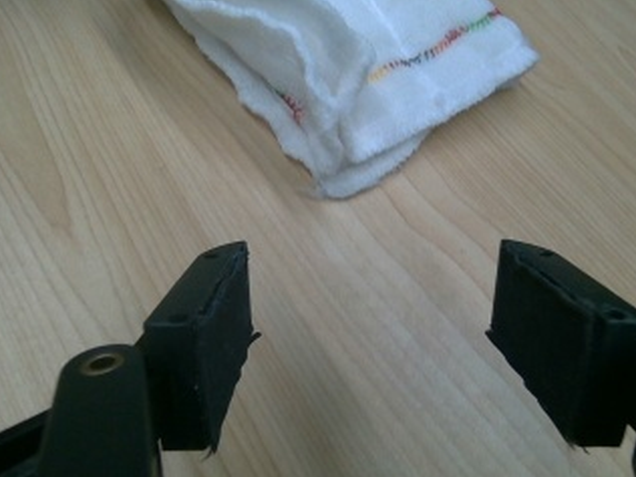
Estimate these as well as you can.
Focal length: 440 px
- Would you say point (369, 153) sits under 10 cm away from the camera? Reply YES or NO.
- NO
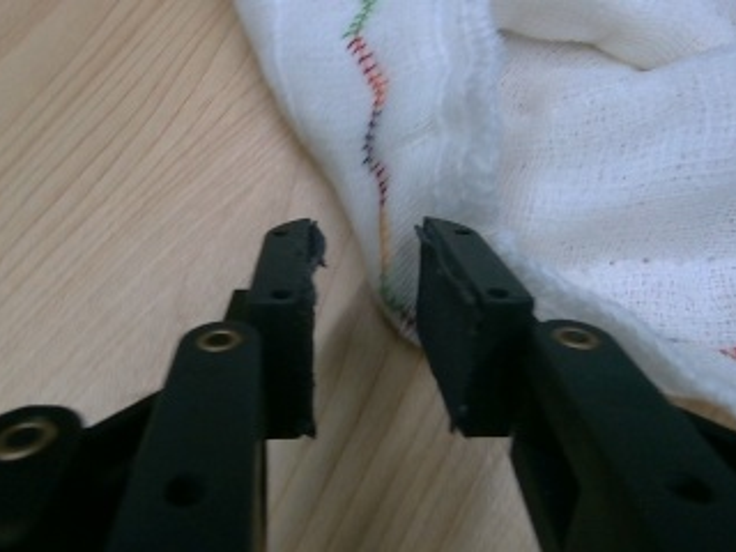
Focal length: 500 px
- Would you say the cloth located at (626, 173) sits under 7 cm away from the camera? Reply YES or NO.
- NO
